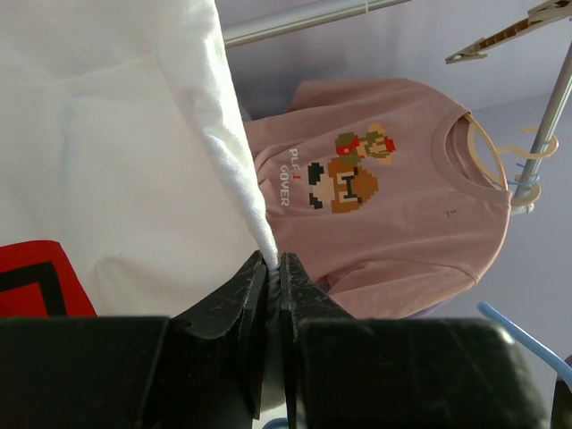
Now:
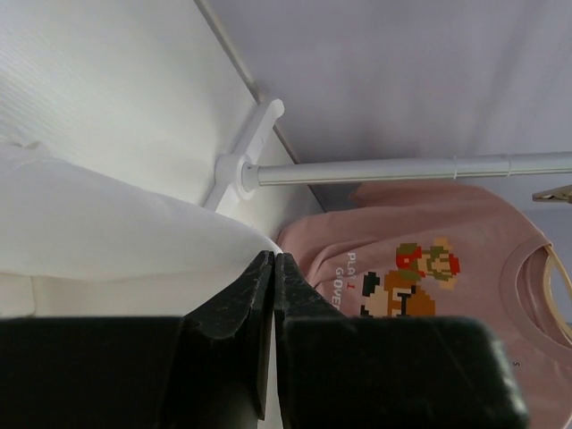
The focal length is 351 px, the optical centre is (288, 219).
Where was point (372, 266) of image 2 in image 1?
[314, 158]
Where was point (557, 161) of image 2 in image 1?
out of view
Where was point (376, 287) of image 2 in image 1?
[321, 175]
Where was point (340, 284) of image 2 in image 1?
[286, 177]
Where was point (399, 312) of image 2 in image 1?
[345, 193]
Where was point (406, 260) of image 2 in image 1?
[345, 150]
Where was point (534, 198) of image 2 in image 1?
[447, 61]
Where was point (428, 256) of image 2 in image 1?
[365, 143]
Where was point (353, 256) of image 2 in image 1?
[295, 151]
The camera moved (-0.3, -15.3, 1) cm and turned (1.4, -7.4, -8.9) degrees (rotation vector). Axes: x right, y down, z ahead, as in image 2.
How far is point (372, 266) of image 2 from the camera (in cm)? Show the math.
Same point in image 1: (314, 158)
Lens distortion: small
With the camera's turn undone = (314, 158) rotated by (-1.4, 7.4, 8.9) degrees = (369, 174)
Disparity in y = 174 - 266 = -92 px
Pixels from centre = 174 - 219 = -45 px
Depth = (focal length * move down - pixels from centre * move ahead) / disparity = (351 * (-15.3) - (-45) * 1) / (-92) = (-5370.3 - (-45)) / (-92) = -5325.3 / (-92) = 57.9 cm
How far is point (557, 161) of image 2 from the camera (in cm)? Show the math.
Same point in image 1: out of view, so can't triangulate
Depth ~ 31.6 cm
